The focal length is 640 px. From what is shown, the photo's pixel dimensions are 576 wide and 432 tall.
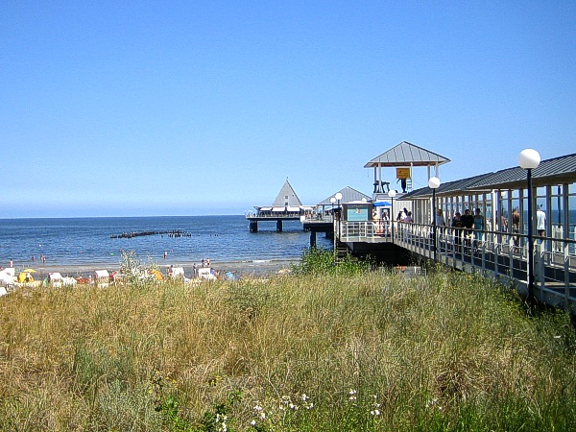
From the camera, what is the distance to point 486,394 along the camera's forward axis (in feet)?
15.8

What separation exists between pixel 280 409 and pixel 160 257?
48161 millimetres

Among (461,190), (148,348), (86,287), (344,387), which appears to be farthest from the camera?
(461,190)

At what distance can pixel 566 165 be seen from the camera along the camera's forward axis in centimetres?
1402

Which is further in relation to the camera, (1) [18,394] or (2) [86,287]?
(2) [86,287]

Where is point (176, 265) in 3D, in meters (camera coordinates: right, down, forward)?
(-7.23, 3.19, 41.19)

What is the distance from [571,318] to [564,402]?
4448mm

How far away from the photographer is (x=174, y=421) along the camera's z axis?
450 cm

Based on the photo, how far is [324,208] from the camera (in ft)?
258

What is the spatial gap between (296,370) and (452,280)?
5.36m

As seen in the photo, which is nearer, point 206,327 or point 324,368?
point 324,368

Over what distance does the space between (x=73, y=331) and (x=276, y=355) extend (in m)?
2.82

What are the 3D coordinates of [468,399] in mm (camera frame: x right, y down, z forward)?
(1336, 1357, 4707)

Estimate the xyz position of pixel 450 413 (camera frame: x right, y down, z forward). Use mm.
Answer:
(1137, 1378, 4453)

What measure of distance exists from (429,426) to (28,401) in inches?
120

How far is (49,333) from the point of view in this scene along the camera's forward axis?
7.38 meters

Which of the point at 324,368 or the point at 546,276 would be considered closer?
the point at 324,368

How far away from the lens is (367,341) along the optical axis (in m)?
6.43

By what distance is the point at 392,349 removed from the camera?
18.9 feet

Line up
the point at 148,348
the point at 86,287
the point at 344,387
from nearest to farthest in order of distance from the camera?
the point at 344,387 < the point at 148,348 < the point at 86,287

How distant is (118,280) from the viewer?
455 inches

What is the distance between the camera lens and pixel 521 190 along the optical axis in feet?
65.3

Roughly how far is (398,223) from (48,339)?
24.4m
